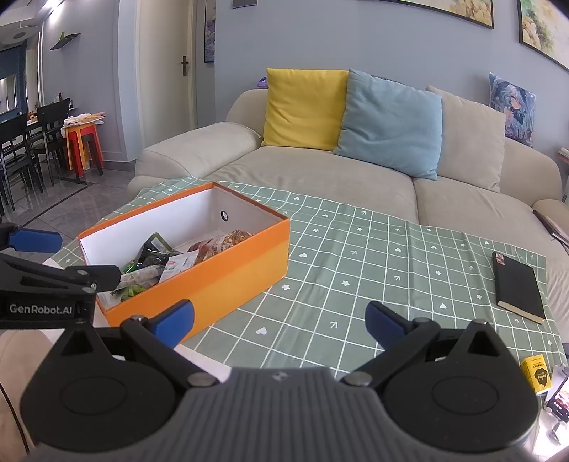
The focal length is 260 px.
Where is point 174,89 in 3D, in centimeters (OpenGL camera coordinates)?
(-115.9, 164.8, -241.6)

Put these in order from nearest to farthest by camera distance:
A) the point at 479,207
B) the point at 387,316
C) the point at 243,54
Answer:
1. the point at 387,316
2. the point at 479,207
3. the point at 243,54

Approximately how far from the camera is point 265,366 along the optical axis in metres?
0.325

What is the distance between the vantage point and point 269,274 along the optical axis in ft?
1.413

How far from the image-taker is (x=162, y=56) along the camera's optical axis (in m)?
2.040

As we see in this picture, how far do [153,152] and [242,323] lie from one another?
82.1 cm

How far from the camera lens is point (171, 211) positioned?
0.483m

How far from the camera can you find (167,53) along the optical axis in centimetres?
207.0

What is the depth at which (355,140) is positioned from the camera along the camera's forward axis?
1020 mm

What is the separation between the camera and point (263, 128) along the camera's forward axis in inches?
50.85

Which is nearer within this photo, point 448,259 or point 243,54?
point 448,259

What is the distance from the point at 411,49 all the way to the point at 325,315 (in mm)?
1419

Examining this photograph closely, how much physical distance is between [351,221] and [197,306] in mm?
446

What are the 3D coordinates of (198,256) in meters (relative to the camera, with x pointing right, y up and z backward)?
(-0.137, -0.027, -0.434)

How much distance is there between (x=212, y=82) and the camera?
8.190ft

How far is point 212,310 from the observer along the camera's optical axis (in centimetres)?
36.5

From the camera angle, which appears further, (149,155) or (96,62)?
(96,62)

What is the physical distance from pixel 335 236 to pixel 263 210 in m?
0.211

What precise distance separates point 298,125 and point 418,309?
0.988m

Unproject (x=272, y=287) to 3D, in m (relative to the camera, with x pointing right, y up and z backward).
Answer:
(-0.014, -0.081, -0.449)

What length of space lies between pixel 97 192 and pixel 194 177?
4.959ft

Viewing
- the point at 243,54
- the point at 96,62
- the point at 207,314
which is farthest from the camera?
the point at 96,62

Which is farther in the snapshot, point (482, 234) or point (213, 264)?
point (482, 234)
